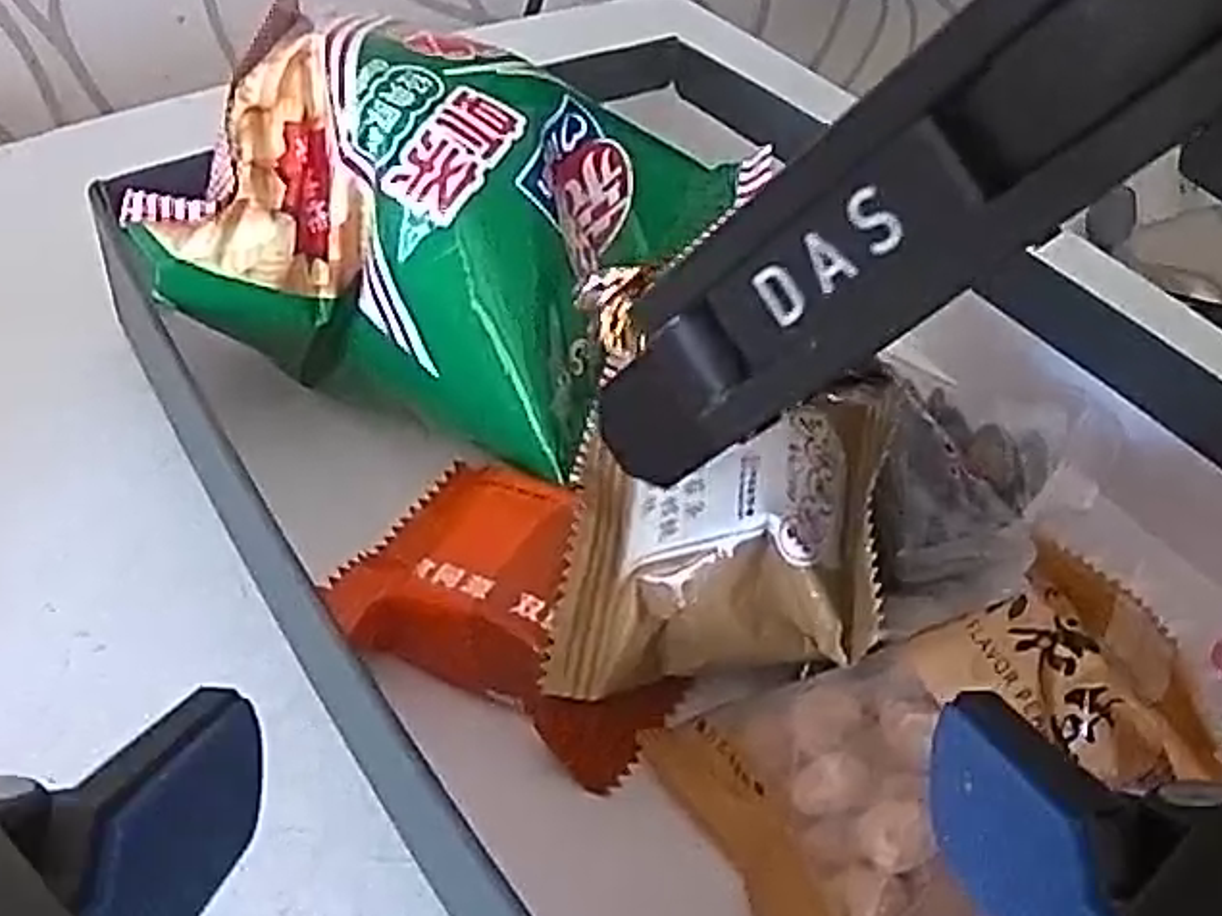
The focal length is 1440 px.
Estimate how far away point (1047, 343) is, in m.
0.300
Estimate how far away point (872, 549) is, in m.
0.229
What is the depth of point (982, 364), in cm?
31.8
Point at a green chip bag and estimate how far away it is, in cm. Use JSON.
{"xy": [405, 212], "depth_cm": 27.3}
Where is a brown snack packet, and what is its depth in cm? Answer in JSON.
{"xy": [747, 559], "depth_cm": 22.3}
